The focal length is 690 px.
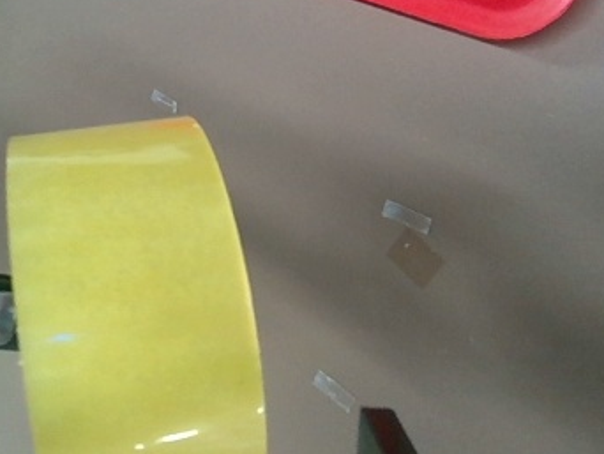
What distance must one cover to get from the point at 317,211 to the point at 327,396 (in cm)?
12.5

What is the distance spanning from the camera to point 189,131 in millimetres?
217

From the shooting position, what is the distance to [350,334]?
1.495 feet

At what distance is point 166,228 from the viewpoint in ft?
0.62

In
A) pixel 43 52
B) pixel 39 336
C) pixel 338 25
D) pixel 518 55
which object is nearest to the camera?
pixel 39 336

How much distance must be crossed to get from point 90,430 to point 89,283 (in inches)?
1.48

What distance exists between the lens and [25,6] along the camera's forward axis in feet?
1.94

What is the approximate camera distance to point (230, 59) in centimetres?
47.3

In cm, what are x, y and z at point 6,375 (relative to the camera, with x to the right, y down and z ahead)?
(-30.8, 15.6, 69.1)

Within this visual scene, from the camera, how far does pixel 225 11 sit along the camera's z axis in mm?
469

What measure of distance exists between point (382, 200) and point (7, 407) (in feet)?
1.61

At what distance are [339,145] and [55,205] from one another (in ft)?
0.89

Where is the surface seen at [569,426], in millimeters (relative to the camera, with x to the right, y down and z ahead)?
(139, 104, 390)

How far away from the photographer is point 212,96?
48.7 centimetres

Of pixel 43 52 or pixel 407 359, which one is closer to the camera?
pixel 407 359

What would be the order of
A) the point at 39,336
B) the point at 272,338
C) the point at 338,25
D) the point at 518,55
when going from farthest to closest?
the point at 272,338, the point at 338,25, the point at 518,55, the point at 39,336

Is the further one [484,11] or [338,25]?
[338,25]

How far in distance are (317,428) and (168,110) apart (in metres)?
0.25

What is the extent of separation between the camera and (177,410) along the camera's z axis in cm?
18.2

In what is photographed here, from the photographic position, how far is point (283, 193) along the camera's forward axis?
0.47 meters

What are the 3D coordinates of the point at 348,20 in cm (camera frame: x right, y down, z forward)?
(2.8, -12.7, 42.0)

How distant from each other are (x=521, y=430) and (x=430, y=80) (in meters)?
0.20
